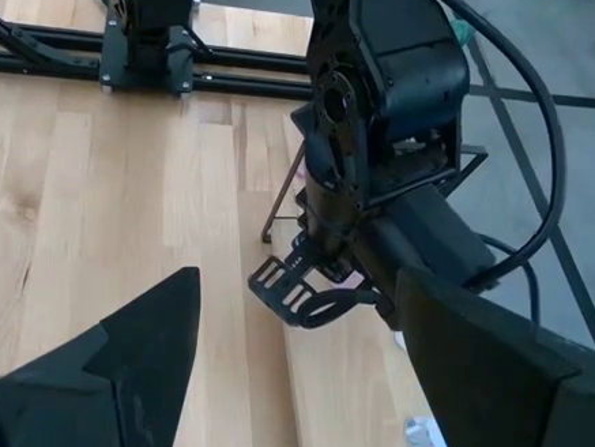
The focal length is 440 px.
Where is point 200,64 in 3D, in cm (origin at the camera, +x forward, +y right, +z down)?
(65.2, -14.7, -24.1)

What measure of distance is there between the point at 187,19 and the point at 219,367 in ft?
1.335

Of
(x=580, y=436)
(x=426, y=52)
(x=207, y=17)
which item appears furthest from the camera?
(x=207, y=17)

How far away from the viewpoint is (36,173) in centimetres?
50.1

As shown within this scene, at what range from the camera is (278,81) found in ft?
2.207

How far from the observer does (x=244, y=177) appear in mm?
592

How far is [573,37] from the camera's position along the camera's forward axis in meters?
2.809

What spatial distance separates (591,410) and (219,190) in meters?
0.537

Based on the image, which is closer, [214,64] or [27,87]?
[27,87]

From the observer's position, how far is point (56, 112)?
54.7 centimetres

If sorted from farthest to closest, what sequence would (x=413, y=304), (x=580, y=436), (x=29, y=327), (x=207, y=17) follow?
(x=207, y=17) → (x=29, y=327) → (x=413, y=304) → (x=580, y=436)

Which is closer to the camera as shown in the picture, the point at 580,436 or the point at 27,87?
the point at 580,436

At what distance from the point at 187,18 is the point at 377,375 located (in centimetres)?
46.1

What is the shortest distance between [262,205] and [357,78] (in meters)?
0.369

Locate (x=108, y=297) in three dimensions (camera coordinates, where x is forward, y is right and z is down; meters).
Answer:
(0.466, -0.209, 0.082)

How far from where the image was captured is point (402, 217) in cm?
25.3

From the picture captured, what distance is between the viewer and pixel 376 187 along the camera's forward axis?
0.809 ft

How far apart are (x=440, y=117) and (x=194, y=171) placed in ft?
1.282

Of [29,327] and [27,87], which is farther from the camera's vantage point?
[27,87]

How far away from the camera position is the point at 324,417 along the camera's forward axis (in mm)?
440

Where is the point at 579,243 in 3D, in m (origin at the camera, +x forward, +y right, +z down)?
(2.036, 1.206, 0.083)

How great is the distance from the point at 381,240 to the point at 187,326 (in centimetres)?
17.6

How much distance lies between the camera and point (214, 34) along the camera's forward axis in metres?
0.692
